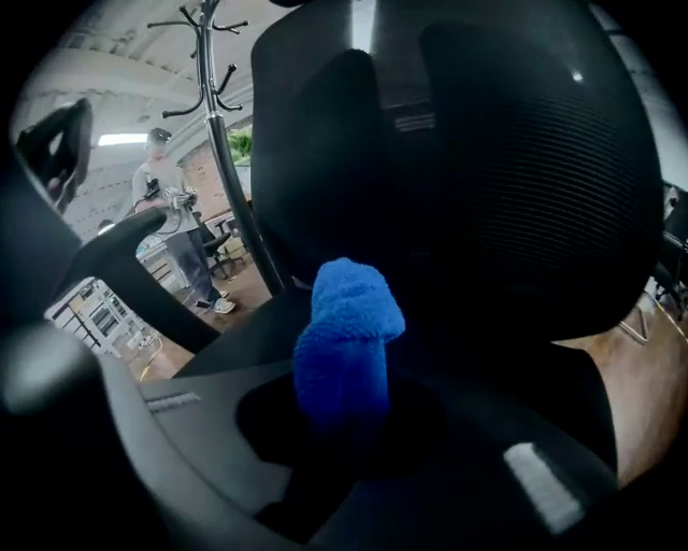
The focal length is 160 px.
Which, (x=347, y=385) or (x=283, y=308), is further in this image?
(x=283, y=308)

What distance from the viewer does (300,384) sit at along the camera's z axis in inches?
2.56

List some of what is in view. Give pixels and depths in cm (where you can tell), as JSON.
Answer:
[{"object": "cloth", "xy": [349, 322], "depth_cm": 6.8}, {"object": "mesh backrest", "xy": [517, 161]}]

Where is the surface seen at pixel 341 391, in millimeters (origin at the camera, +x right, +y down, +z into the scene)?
(-2, 52, 62)

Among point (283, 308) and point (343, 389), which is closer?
point (343, 389)

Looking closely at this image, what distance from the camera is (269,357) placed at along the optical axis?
17.3 cm

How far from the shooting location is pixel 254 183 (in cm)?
18.8

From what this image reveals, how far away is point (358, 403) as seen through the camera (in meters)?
0.062

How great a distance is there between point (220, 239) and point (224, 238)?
47mm

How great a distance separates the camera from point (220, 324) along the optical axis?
1.072 meters

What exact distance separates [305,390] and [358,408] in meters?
0.025

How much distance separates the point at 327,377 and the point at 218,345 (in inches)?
9.03

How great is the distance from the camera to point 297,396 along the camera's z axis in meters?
0.065

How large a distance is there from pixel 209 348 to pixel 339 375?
0.248 metres

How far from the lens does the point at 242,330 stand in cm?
21.5

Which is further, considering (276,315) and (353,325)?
(276,315)

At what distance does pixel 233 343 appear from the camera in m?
0.195

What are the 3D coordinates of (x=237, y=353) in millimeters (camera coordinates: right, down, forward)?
(-145, 108, 181)
